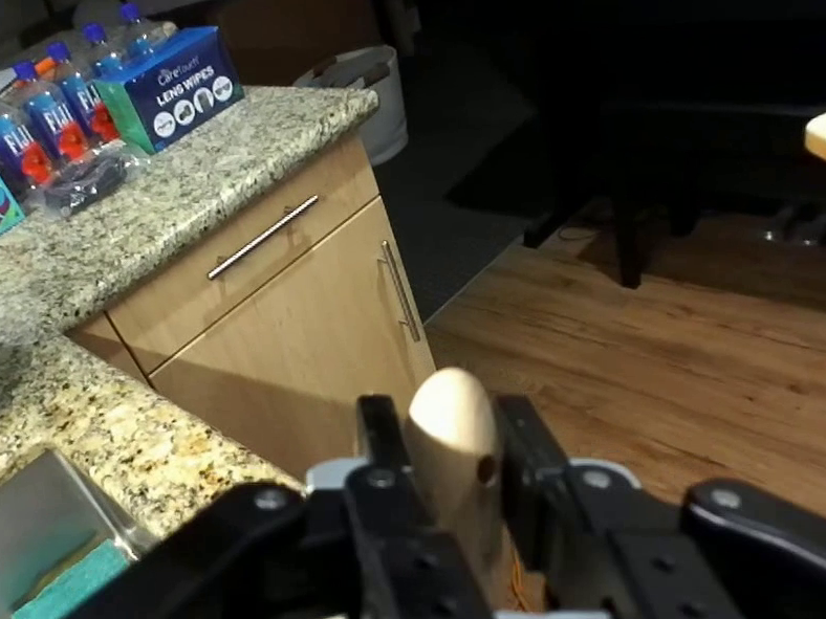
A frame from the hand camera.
How far does the camera sit from the blue box? Answer in cm. Digits only.

115.8

Compute the real length of the blue box. Answer in cm. Digits only.

20.0

